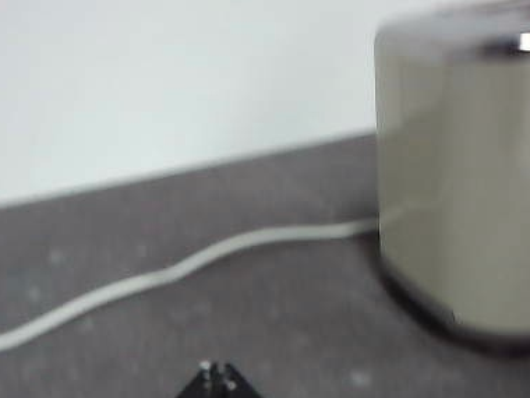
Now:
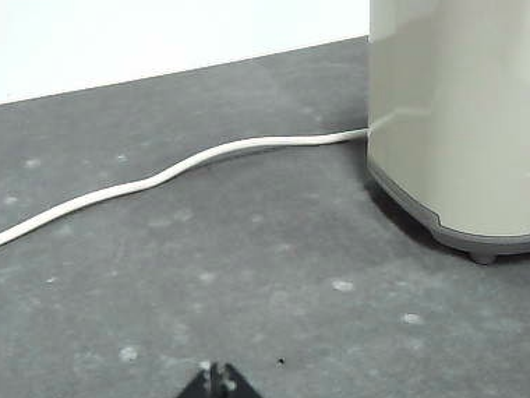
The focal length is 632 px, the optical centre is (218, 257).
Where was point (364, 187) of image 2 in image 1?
[379, 280]
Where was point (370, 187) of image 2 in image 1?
[384, 280]
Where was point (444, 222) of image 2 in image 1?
[457, 314]
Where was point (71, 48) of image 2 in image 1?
[94, 146]
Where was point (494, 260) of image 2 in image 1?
[510, 354]
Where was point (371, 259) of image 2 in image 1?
[388, 351]
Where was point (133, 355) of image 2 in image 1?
out of view
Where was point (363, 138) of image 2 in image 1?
[375, 231]
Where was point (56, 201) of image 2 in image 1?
[79, 295]
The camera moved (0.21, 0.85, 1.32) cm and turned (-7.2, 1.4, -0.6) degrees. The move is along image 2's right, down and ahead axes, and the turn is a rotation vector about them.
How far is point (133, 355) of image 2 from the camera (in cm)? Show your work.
In image 1: out of view, so can't triangulate
Depth: about 32.9 cm
